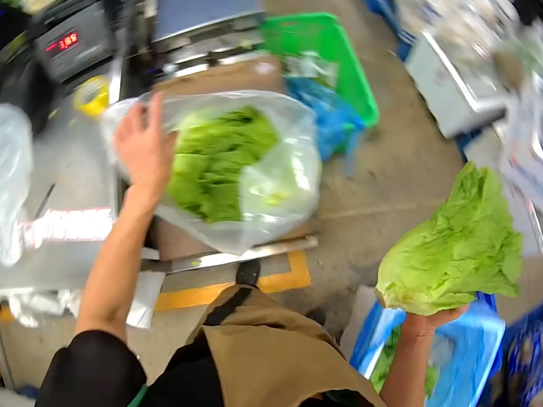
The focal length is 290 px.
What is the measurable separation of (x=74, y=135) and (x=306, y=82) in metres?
1.171

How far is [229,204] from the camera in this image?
0.625 m

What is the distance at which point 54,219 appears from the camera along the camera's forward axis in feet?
1.894

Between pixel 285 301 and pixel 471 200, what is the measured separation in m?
1.137

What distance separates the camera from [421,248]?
30.0 cm

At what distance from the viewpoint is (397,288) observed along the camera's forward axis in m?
0.300

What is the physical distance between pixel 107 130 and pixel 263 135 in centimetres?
32.6

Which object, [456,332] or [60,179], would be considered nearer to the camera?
[60,179]

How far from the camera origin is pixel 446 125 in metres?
1.163

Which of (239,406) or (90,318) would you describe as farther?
(90,318)

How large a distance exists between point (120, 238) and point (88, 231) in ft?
1.077

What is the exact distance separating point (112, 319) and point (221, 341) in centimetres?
16.9

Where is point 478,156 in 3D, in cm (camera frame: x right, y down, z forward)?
(91.6, -21.3, 103.0)

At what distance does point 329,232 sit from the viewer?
1.356 m

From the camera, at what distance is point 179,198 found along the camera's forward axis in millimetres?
714

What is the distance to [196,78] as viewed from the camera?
85.8 cm

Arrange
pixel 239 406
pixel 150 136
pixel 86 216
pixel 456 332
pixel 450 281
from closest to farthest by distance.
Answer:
pixel 239 406 < pixel 450 281 < pixel 150 136 < pixel 86 216 < pixel 456 332

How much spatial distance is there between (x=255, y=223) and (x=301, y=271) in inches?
35.66

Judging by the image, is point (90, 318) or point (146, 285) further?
point (146, 285)

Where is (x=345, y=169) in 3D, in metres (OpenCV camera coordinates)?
(0.348, -0.160, 1.336)

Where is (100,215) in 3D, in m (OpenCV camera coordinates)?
(-0.399, 0.025, 0.593)

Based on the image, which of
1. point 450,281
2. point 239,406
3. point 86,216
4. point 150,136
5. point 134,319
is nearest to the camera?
point 239,406

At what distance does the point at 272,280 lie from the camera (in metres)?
1.325
